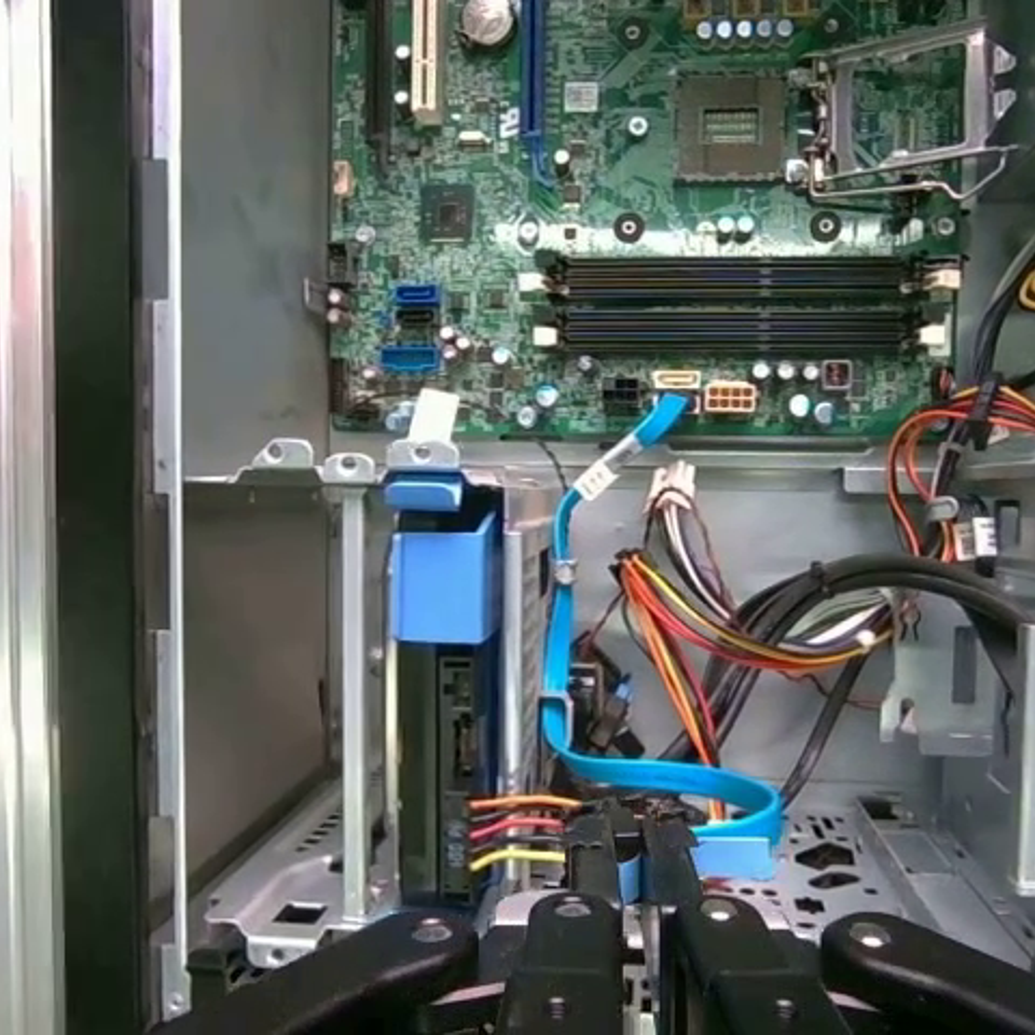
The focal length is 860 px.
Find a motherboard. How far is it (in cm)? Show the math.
Pixel: (581, 227)
Endpoints: (334, 215), (961, 221)
Size in the image = √((961 − 334)² + (221 − 215)²) = 627 px
Physical size ≈ 24.6 cm
Depth = focal length × physical size / size in the image = 860 × 24.6 / 627 = 33.7 cm
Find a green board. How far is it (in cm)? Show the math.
Pixel: (462, 214)
Endpoints: (333, 218), (958, 218)
Size in the image = 958 − 333 = 625 px
Physical size ≈ 24.5 cm
Depth = focal length × physical size / size in the image = 860 × 24.5 / 625 = 33.7 cm
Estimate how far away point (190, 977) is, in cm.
20.2
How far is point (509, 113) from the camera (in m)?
0.338
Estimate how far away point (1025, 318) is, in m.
0.331
